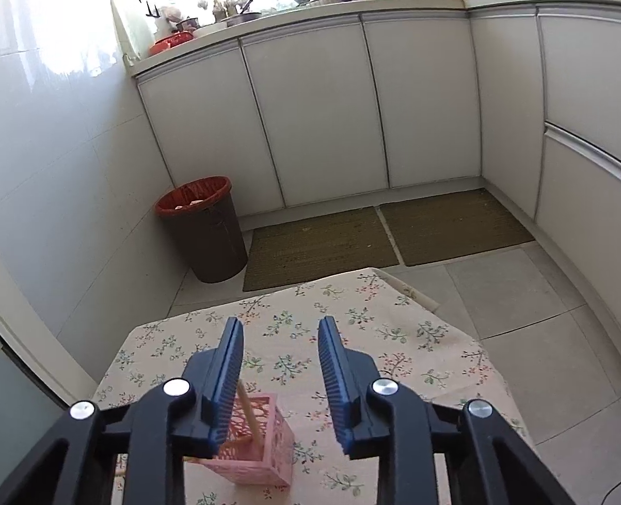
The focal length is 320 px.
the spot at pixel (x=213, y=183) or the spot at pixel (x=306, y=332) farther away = spot at pixel (x=213, y=183)
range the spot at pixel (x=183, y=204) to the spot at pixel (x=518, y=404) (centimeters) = 115
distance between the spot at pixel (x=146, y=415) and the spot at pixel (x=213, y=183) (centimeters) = 107
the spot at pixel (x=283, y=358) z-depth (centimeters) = 43
